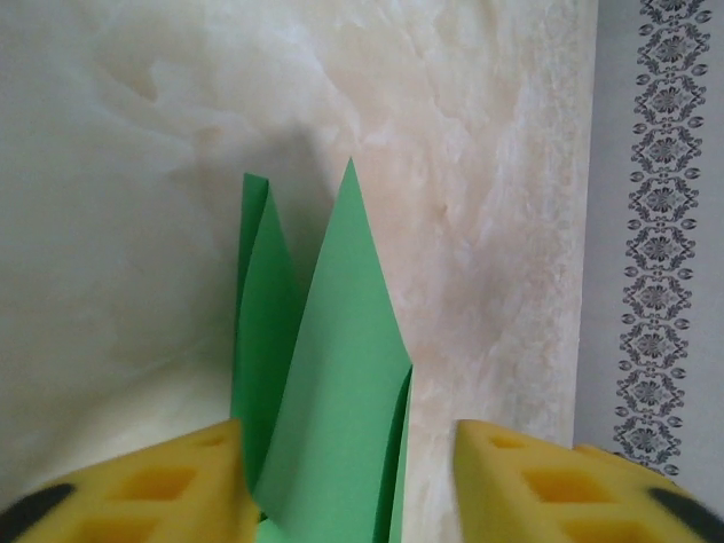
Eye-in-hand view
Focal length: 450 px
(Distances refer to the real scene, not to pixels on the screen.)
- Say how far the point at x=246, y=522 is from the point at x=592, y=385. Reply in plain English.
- My estimate is 605 millimeters.
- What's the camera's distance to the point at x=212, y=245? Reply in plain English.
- 116 millimeters or so.
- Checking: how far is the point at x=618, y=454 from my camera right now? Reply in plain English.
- 569 millimeters from the camera.
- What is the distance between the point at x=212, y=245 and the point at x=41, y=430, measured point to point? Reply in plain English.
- Best guess: 54 millimeters.
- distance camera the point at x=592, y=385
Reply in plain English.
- Its depth is about 587 millimeters.
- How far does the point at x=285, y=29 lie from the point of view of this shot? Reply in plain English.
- Estimated at 133 millimeters.
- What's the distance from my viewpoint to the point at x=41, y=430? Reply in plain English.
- Approximately 86 millimeters.
